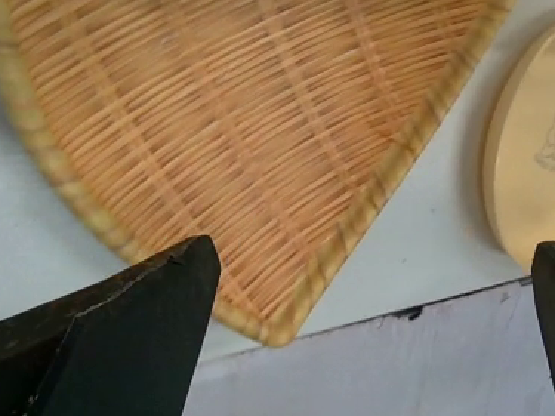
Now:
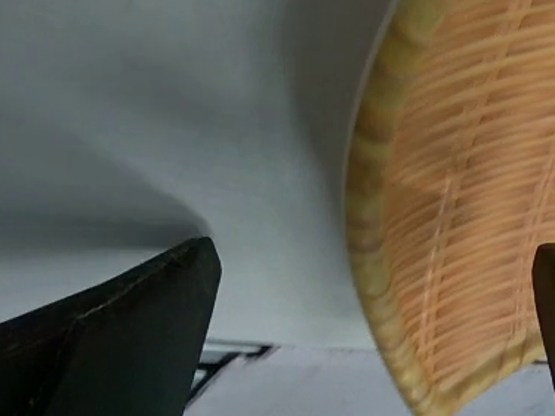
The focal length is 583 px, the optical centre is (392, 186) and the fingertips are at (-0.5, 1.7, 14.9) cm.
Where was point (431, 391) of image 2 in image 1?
[264, 324]
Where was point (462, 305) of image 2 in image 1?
[251, 262]
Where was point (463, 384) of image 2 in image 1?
[290, 311]
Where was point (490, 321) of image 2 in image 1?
[284, 263]
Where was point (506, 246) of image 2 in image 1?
[256, 213]
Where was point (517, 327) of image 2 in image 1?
[308, 258]
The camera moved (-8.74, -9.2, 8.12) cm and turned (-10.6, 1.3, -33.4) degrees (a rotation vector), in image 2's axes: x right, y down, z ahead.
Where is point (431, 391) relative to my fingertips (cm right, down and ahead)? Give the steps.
Match in image 1: (264, 324)
Lens distortion: small
Corrected for the turn = (264, 324) rotated by (10.6, -1.3, 33.4) degrees = (228, 125)
Shift in y = 125 - 391 = -266 px
Pixels from centre = 125 - 186 = -61 px
Depth = (focal length * move down - pixels from centre * move ahead) / shift = (583 * (-9.2) - (-61) * 8.12) / (-266) = (-5363.6 - (-495.32)) / (-266) = -4868.28 / (-266) = 18.3 cm
Right of the camera = (x - centre x) * depth / focal length = (431 - 392) * 18.3 / 583 = 1.2 cm
Down from the camera = (y - centre y) * depth / focal length = (391 - 186) * 18.3 / 583 = 6.4 cm
Offset = (right, down, depth) - fingertips = (1.2, 6.4, 18.3) - (-0.5, 1.7, 14.9) = (1.7, 4.7, 3.4) cm
Is that point where the fingertips would close? no
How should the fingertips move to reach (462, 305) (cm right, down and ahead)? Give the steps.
Match in image 1: (251, 262)
Lens distortion: small
Corrected for the turn = (251, 262) rotated by (10.6, -1.3, 33.4) degrees = (249, 65)
Shift in y = 65 - 305 = -240 px
Pixels from centre = 65 - 186 = -121 px
Depth = (focal length * move down - pixels from centre * move ahead) / shift = (583 * (-9.2) - (-121) * 8.12) / (-240) = (-5363.6 - (-982.52)) / (-240) = -4381.08 / (-240) = 18.3 cm
Right of the camera = (x - centre x) * depth / focal length = (462 - 392) * 18.3 / 583 = 2.2 cm
Down from the camera = (y - centre y) * depth / focal length = (305 - 186) * 18.3 / 583 = 3.7 cm
Offset = (right, down, depth) - fingertips = (2.2, 3.7, 18.3) - (-0.5, 1.7, 14.9) = (2.7, 2.0, 3.4) cm
Is that point where the fingertips would close? no
